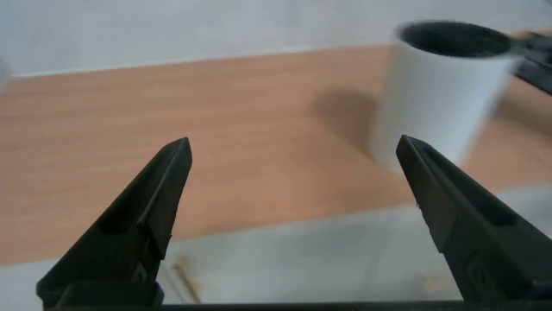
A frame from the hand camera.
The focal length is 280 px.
**Quick sanity check: the holder at (440,95) more than 10 centimeters out from the camera? Yes or no?**
Yes

**Which is closer to the camera if you compare the spot at (127,91) and the spot at (219,230)?**
spot at (219,230)

**is the spot at (300,60) behind the spot at (403,197) depth-wise
Yes or no?**
Yes

**What's the depth of the spot at (442,79) in this frame (cm)? Just the number.**
33.7

